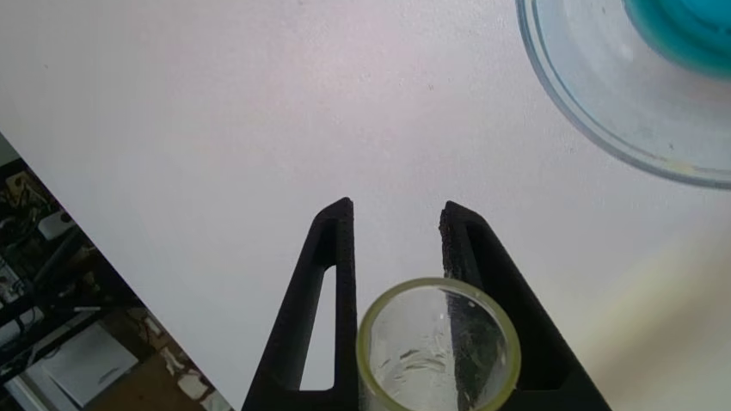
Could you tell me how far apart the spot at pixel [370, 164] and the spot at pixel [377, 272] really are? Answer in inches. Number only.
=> 2.2
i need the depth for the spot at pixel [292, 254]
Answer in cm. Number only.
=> 29.1
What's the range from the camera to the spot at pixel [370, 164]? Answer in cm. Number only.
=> 23.2
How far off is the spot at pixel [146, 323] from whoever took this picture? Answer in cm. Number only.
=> 250.1
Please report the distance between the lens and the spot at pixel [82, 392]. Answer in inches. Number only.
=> 89.9
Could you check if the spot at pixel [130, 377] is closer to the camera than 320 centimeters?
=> yes
